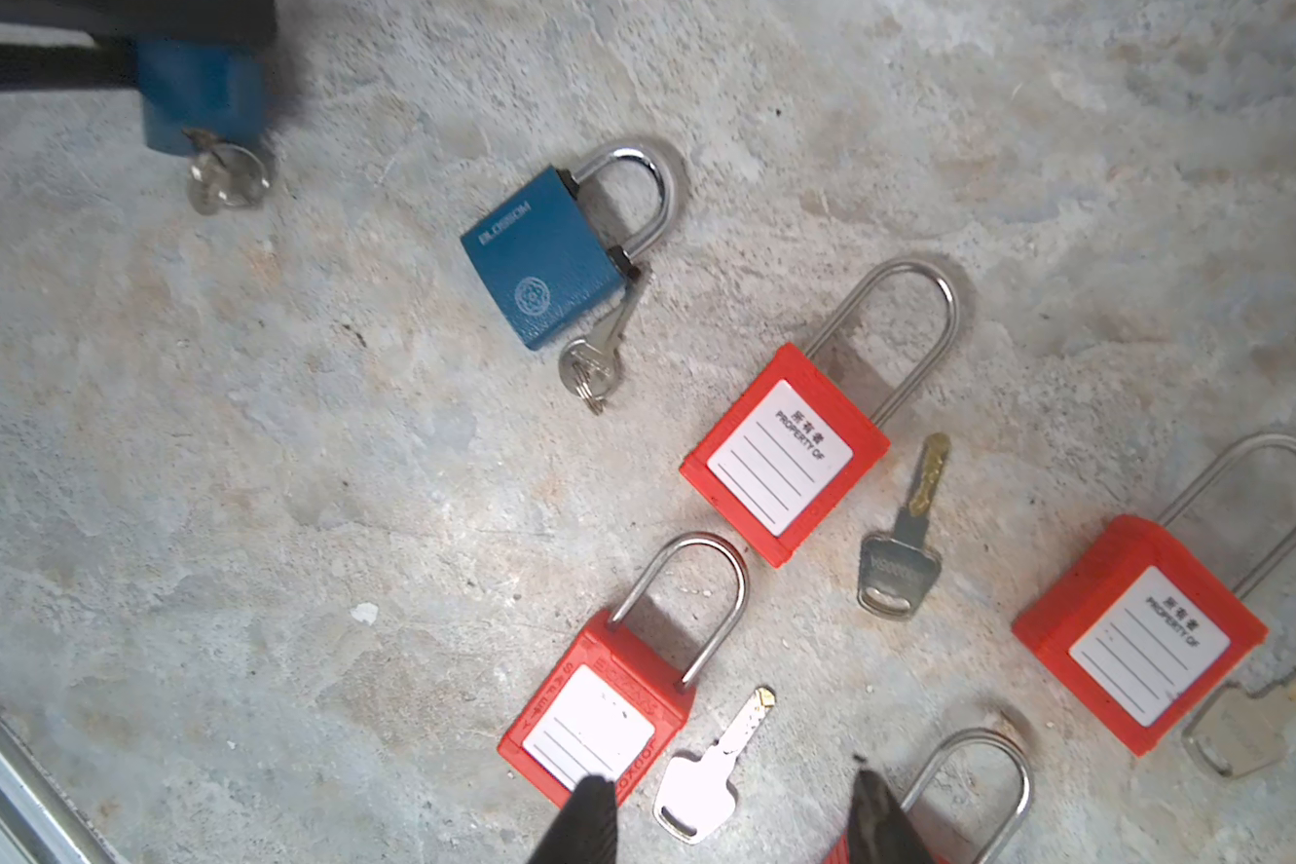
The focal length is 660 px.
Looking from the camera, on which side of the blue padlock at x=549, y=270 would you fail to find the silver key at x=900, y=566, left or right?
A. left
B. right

A

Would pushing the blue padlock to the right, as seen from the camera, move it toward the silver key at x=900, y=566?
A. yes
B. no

A

